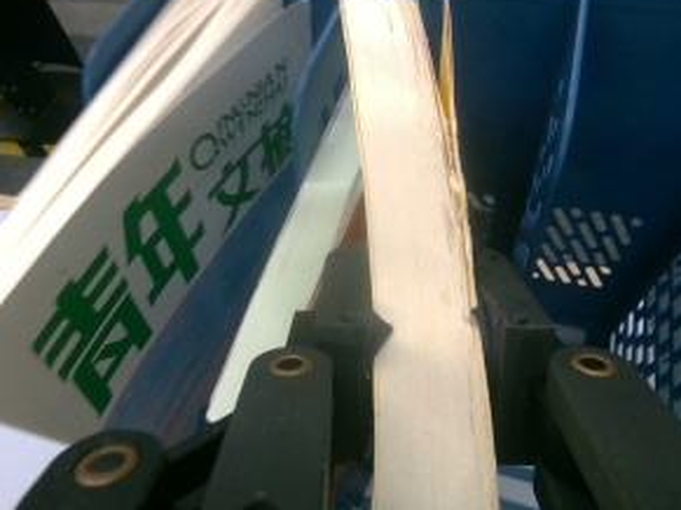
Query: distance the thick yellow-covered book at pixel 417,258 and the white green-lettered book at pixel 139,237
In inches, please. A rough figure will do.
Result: Around 5 in.
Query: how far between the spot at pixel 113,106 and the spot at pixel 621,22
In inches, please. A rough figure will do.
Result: Around 7 in.
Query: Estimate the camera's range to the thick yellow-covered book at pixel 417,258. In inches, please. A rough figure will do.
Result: Around 3 in.
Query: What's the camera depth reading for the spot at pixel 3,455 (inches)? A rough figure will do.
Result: Around 16 in.
